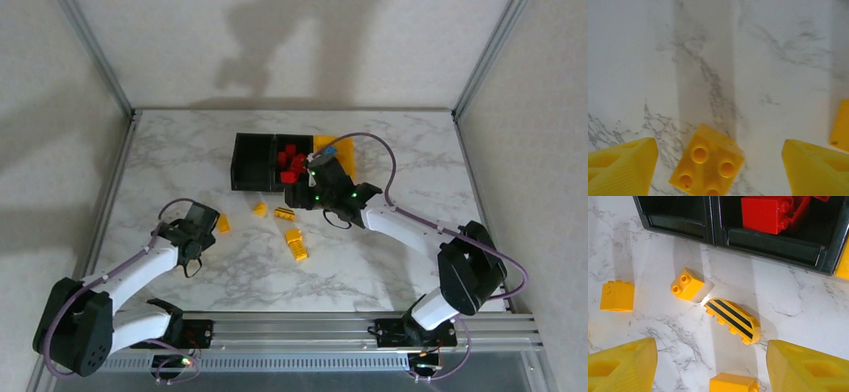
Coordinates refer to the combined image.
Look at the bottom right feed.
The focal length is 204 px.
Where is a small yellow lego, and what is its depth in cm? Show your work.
Position in the image: (687, 284)
Endpoints: (677, 277), (696, 294)
Size in pixels = √((696 - 677)² + (294 - 277)²) = 25 px
True size ≈ 3.2 cm
Depth = focal length · true size / size in pixels = 204 · 3.2 / 25 = 26.1 cm
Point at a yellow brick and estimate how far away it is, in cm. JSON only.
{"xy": [734, 384], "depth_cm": 18.9}
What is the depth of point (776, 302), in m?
0.220
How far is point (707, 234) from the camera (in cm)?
22.7
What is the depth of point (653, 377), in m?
0.089
